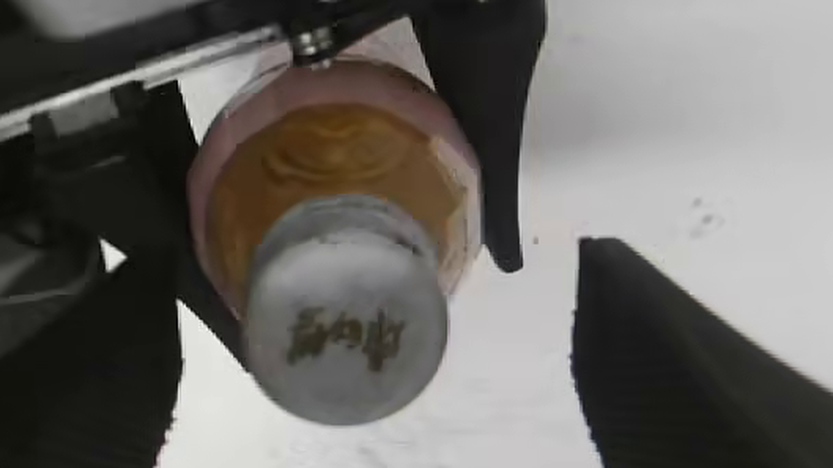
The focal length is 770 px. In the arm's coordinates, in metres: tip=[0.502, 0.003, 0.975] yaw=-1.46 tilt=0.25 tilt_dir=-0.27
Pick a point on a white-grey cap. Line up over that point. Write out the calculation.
White-grey cap: at (344, 312)
Where the gripper would land: (383, 301)
Offset right in the picture ≈ -0.007 m
Offset up in the picture ≈ 0.006 m
Picture right, in the arm's axes = (cos(yaw), sin(yaw)) = (cos(-1.46), sin(-1.46)) = (0.111, -0.994)
Picture up, in the arm's axes = (-sin(yaw), cos(yaw)) = (0.994, 0.111)
Move = offset right × picture right + offset up × picture up = -0.007 × (0.111, -0.994) + 0.006 × (0.994, 0.111) = (0.005, 0.008) m
Goal = tip + move = (0.502, 0.003) + (0.005, 0.008) = (0.507, 0.011) m
Distance to move = √(0.005² + 0.008²) = 0.009 m
Lined up before the move (within 0.02 m)? 0.009 < 0.02, so yes
